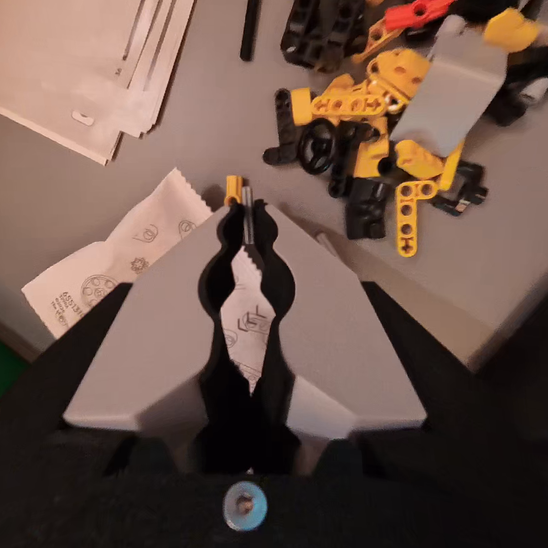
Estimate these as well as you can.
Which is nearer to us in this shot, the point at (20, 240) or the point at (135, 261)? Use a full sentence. Between the point at (20, 240) and the point at (135, 261), the one closer to the camera is the point at (135, 261).
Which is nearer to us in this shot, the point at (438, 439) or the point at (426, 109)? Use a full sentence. Between the point at (438, 439) and the point at (426, 109), the one closer to the camera is the point at (438, 439).
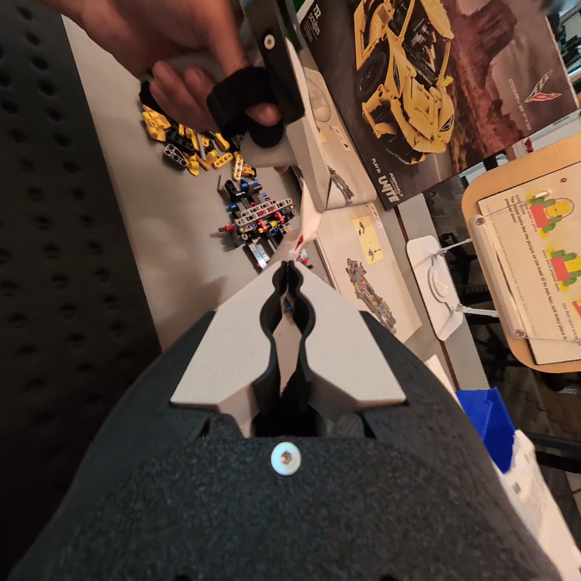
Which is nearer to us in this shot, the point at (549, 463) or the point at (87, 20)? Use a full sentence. Between the point at (549, 463) and the point at (87, 20), the one closer to the camera is the point at (87, 20).
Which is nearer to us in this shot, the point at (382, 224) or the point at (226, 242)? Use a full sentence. Between the point at (382, 224) and the point at (226, 242), the one closer to the camera is the point at (226, 242).
